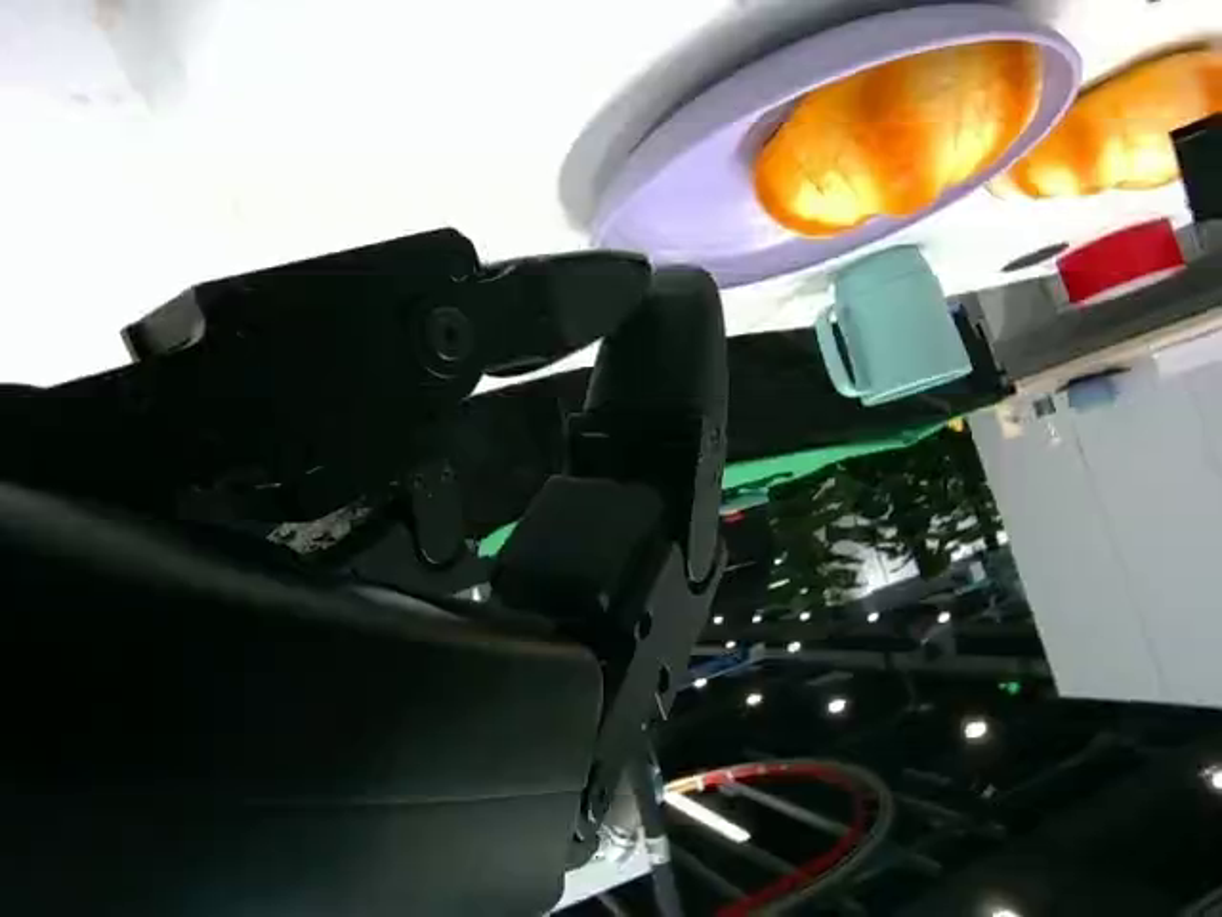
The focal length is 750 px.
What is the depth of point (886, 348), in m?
0.50
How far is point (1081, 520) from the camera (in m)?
2.43
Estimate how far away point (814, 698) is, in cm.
447.5
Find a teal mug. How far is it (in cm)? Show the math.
Pixel: (905, 348)
Edge pixels: (822, 351), (945, 305)
Apparent size = sqrt((945 - 822)^2 + (351 - 305)^2) = 131 px
True size: about 8.7 cm
Distance from the camera = focal length * true size / apparent size = 750 * 8.7 / 131 = 49.8 cm
